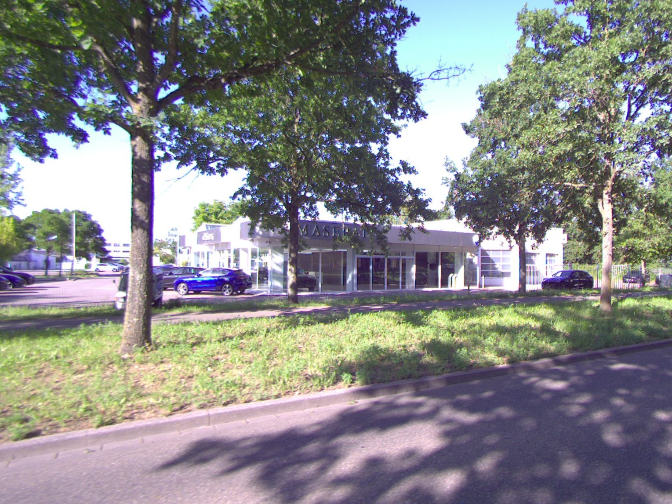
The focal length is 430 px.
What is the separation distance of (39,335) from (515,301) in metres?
12.2

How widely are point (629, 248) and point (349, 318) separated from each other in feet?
85.5

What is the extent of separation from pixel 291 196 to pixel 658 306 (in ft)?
41.1

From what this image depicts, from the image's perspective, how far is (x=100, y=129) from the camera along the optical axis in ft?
22.8

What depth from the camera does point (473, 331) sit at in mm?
8166

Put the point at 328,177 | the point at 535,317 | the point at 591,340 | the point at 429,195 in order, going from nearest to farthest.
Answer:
1. the point at 591,340
2. the point at 535,317
3. the point at 429,195
4. the point at 328,177

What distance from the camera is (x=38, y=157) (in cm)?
1480

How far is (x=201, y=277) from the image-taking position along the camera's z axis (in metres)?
27.8

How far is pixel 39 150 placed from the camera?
48.6ft

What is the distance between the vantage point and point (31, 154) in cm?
1455

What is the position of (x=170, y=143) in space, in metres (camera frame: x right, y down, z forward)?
(-5.40, -3.41, 14.76)

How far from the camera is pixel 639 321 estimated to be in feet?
29.4

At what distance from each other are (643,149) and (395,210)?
8.17 m

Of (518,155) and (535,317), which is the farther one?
(518,155)

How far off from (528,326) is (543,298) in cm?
619

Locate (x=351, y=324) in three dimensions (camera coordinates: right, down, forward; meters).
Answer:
(0.35, 1.48, 9.14)

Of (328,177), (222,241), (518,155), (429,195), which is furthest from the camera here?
(222,241)

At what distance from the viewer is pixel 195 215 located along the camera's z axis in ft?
226

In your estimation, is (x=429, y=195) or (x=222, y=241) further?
(x=222, y=241)

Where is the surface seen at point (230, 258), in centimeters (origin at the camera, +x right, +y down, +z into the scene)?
(-747, 46, 3160)

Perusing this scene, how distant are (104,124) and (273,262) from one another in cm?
2166

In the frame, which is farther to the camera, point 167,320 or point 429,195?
point 429,195

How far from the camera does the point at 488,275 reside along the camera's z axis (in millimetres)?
41453
